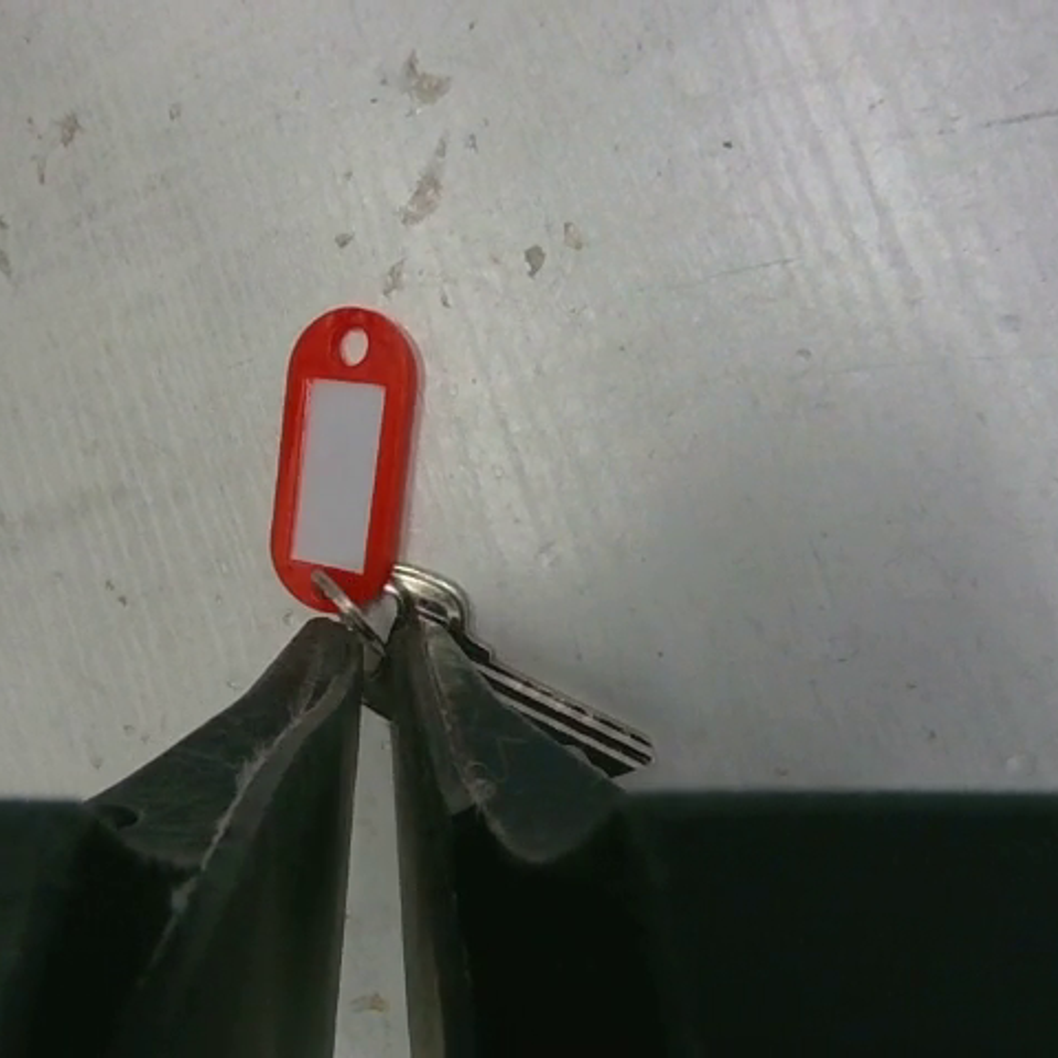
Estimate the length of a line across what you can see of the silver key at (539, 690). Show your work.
True size ≈ 4.7 cm
Edge pixels: (393, 573), (635, 767)
Apparent size = √((635 - 393)² + (767 - 573)²) = 310 px
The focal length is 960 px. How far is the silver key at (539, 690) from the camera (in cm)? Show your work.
Distance from the camera = focal length × true size / apparent size = 960 × 4.7 / 310 = 14.6 cm
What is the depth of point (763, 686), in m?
0.134
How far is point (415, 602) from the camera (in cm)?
15.2
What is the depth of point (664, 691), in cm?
14.0
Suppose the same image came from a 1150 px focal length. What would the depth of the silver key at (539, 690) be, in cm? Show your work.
Distance from the camera = focal length × true size / apparent size = 1150 × 4.7 / 310 = 17.4 cm
